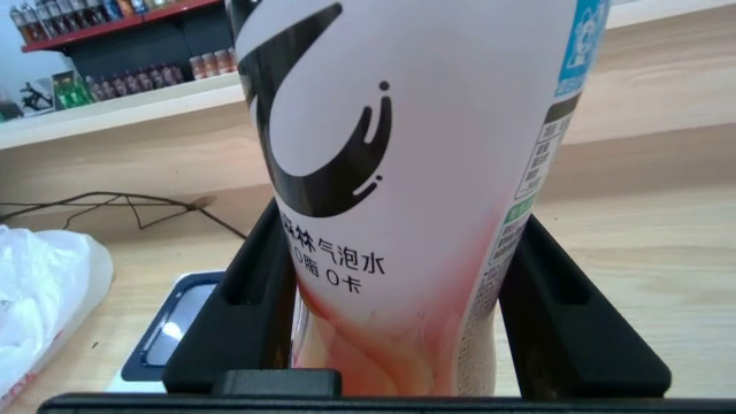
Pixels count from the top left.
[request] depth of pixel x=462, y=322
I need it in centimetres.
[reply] 8.4 centimetres, roughly.
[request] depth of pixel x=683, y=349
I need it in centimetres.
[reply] 23.8 centimetres, roughly.
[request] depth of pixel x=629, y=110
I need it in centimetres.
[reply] 44.1 centimetres, roughly.
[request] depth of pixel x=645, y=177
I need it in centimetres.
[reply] 38.6 centimetres, roughly.
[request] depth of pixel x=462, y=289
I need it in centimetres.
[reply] 7.7 centimetres, roughly.
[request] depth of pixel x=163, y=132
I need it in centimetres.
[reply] 57.8 centimetres, roughly.
